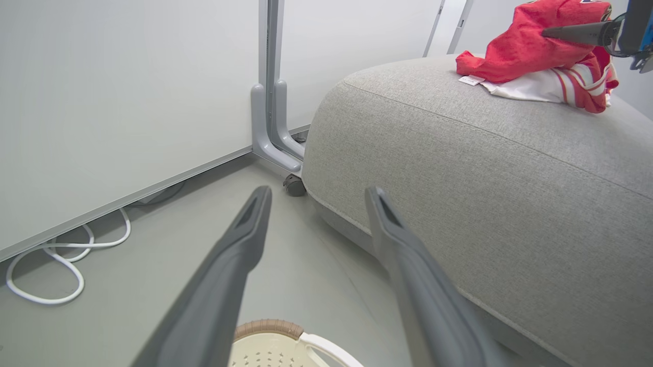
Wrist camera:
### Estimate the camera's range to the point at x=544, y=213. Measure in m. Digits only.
0.258

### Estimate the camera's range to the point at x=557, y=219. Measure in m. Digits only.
0.251

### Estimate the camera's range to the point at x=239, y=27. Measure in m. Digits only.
0.499

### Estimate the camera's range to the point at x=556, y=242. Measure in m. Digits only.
0.256

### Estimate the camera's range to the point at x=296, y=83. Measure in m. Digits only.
0.717

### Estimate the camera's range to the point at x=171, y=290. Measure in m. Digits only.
0.417

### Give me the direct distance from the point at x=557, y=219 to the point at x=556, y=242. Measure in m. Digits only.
0.026

